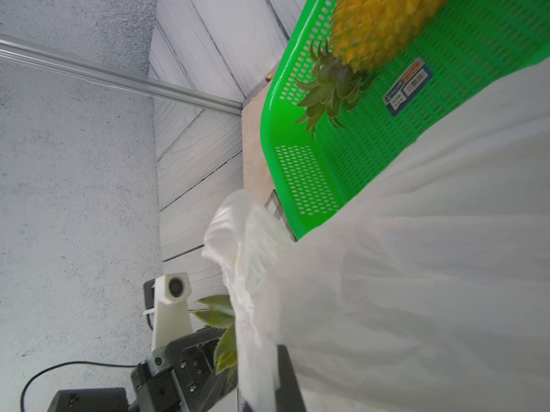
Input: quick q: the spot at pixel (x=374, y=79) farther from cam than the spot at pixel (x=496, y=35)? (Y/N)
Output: Y
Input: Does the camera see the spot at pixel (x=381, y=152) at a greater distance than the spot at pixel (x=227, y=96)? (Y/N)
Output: N
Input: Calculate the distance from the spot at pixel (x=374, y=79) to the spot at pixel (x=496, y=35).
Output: Just about 121 millimetres.
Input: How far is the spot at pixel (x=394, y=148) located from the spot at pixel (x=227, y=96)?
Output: They're about 517 millimetres apart.
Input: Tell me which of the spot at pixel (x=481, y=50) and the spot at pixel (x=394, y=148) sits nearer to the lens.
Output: The spot at pixel (x=481, y=50) is in front.
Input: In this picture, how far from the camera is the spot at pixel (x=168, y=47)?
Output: 514 millimetres.
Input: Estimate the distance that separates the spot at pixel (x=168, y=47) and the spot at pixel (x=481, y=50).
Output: I'd say 542 millimetres.
